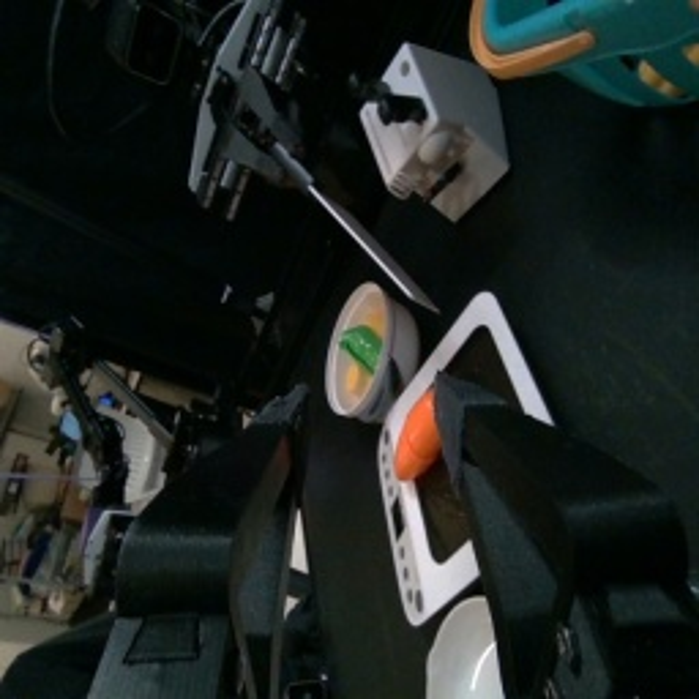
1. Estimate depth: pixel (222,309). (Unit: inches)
From where the picture was taken, pixel (222,309) is about 35.8 in away.
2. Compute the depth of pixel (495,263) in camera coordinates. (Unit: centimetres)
Pixel (495,263) has a depth from the camera of 39.7 cm.
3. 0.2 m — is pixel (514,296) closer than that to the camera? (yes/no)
No.
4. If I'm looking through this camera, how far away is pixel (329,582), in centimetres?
The range from the camera to pixel (329,582) is 51.2 cm.
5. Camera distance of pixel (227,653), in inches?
The z-distance from the camera to pixel (227,653) is 2.9 in.
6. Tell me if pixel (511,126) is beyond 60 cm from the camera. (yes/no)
No.
